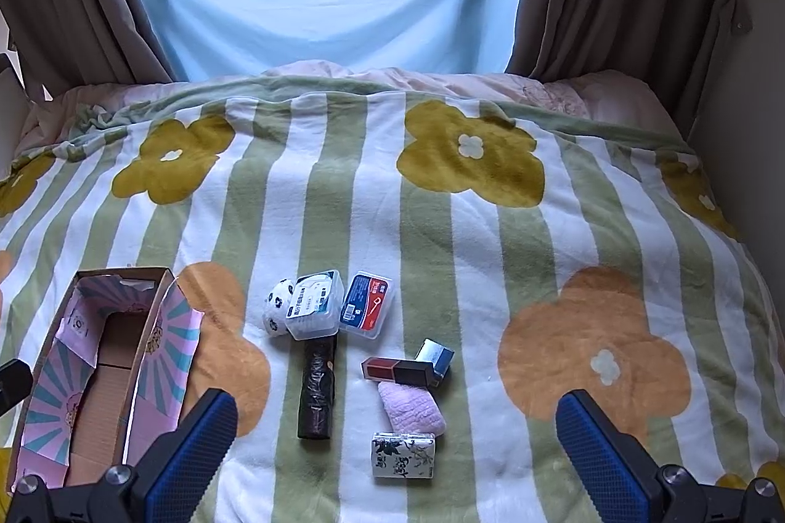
Trimming the image upward from its lower edge, which of the floral packet located at [402, 455] or the panda-print roll located at [276, 312] is the first to be trimmed off?
A) the floral packet B) the panda-print roll
A
To stop the dark red tube from being pushed sideways into the panda-print roll located at [276, 312], which side of the dark red tube should a stopper go on, right or left, as the camera sees it?
A) right B) left
B
